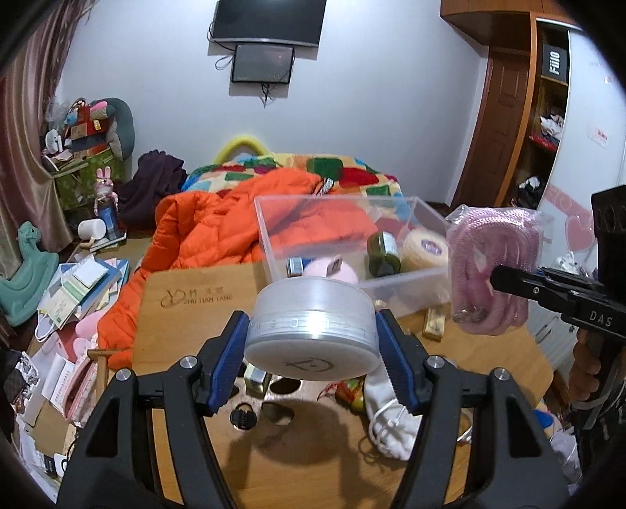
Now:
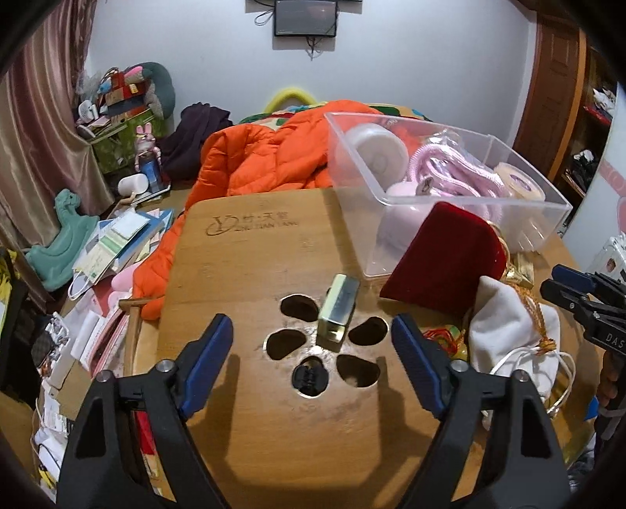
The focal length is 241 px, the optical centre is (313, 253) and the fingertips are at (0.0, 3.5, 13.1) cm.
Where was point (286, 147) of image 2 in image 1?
[228, 221]
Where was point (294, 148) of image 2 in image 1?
[234, 222]
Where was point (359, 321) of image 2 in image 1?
[276, 378]
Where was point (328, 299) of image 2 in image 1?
[248, 364]
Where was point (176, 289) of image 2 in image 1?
[140, 351]
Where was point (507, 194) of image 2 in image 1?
[412, 265]
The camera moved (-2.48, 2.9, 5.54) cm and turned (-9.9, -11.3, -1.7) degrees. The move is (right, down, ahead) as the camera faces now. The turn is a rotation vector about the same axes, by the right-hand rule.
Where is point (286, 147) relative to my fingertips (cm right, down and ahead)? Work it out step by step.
Same point in image 1: (228, 221)
Lens distortion: too large to triangulate
Depth ≈ 30.6 cm
Right of the camera ≈ -3.7 cm
Down from the camera ≈ -14.5 cm
From the fingertips = (right, down, depth) − fingertips = (-3.7, -14.5, 30.6) − (0.0, 3.5, 13.1) = (-3.7, -18.0, 17.5) cm
Between the fingers? no
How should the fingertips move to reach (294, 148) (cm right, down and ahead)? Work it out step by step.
Same point in image 1: (234, 222)
Lens distortion: too large to triangulate
Depth ≈ 30.2 cm
Right of the camera ≈ -2.5 cm
Down from the camera ≈ -14.1 cm
From the fingertips = (right, down, depth) − fingertips = (-2.5, -14.1, 30.2) − (0.0, 3.5, 13.1) = (-2.5, -17.6, 17.1) cm
Between the fingers? no
